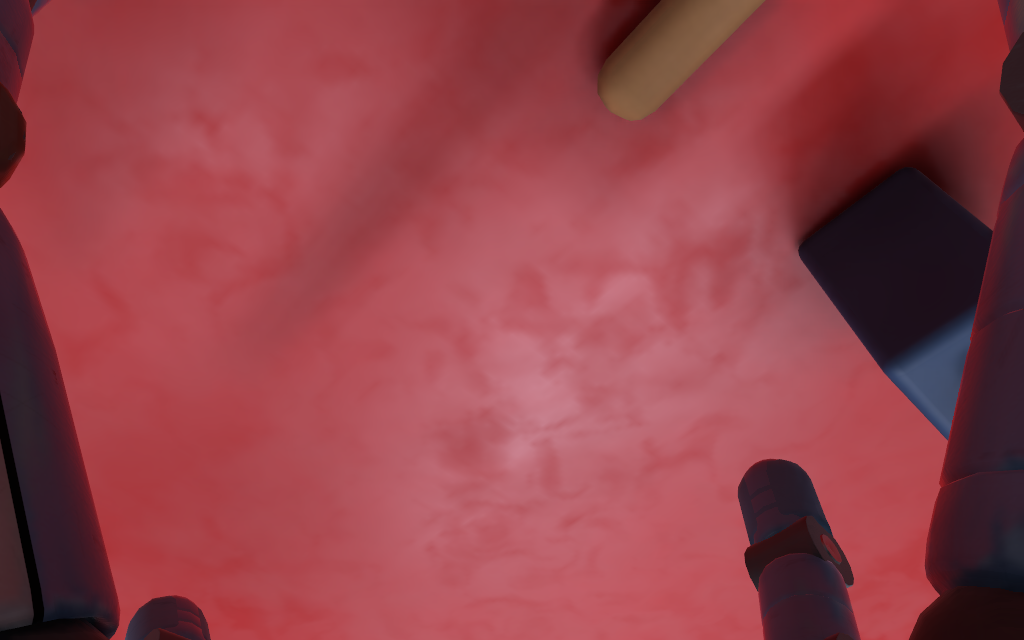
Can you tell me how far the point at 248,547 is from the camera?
1.211ft

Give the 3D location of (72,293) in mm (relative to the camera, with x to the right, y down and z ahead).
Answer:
(-167, -10, 276)

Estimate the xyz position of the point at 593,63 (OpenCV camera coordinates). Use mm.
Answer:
(27, -84, 237)

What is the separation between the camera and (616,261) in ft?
0.924

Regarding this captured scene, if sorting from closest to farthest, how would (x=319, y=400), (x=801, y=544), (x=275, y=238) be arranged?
(x=801, y=544), (x=275, y=238), (x=319, y=400)

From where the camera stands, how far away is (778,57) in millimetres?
239

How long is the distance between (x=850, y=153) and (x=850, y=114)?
1.5 cm

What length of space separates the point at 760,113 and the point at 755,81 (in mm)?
12

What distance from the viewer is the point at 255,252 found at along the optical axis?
0.888 ft

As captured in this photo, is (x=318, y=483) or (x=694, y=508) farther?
(x=694, y=508)

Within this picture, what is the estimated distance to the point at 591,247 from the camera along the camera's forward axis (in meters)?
0.277

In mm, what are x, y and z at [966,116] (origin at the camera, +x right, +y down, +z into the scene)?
(159, -71, 255)

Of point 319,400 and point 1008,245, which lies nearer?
point 1008,245

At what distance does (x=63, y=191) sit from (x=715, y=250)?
9.33 inches

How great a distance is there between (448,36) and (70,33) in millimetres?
115

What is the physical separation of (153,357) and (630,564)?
0.855 feet

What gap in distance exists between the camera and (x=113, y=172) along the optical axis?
249 millimetres

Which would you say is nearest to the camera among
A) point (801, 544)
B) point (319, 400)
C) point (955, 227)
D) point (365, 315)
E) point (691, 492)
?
point (801, 544)

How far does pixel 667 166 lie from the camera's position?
10.22 inches

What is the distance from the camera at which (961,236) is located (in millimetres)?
226

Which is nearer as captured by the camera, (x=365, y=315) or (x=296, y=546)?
(x=365, y=315)

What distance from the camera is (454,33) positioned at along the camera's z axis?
229 mm

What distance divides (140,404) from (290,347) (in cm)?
7.4
